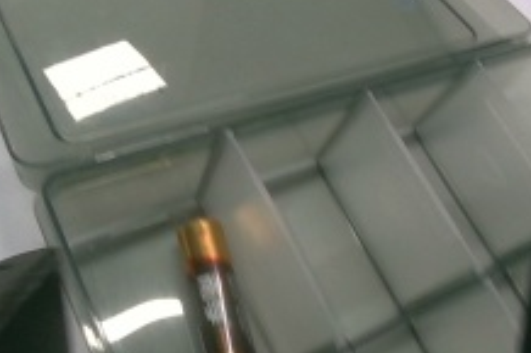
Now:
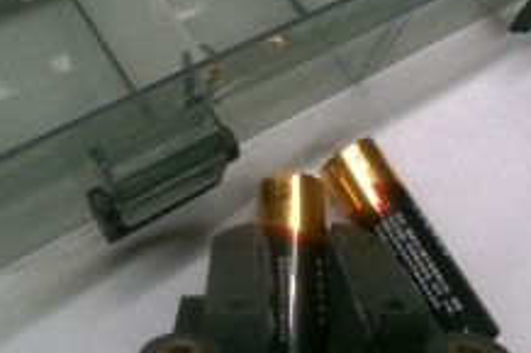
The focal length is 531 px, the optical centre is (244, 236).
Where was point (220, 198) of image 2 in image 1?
out of view
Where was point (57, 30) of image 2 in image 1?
out of view
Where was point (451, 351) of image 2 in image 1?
on the gripper
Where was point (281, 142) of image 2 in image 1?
out of view
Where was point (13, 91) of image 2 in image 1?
out of view
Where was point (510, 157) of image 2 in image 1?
out of view
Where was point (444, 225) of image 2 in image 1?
out of view
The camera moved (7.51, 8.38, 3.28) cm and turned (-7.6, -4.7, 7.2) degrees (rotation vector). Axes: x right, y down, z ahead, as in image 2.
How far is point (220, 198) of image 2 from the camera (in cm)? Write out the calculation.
Same point in image 1: out of view, so can't triangulate
Estimated depth: about 11.9 cm
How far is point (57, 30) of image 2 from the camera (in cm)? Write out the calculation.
Same point in image 1: out of view, so can't triangulate
Estimated depth: about 12.4 cm
